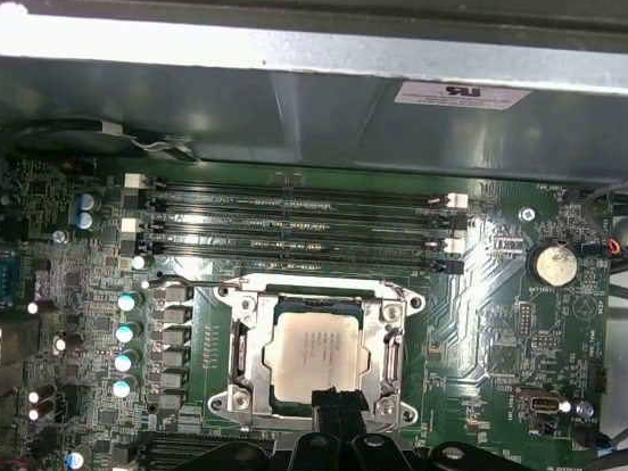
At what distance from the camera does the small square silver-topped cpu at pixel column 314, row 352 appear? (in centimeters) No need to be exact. 21 cm
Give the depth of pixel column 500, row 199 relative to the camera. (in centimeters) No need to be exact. 22 cm
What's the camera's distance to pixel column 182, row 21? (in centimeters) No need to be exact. 7 cm
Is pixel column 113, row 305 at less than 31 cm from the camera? Yes
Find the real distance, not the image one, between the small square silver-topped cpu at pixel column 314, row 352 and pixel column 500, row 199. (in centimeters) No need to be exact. 12 cm
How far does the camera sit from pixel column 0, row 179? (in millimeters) 188 mm
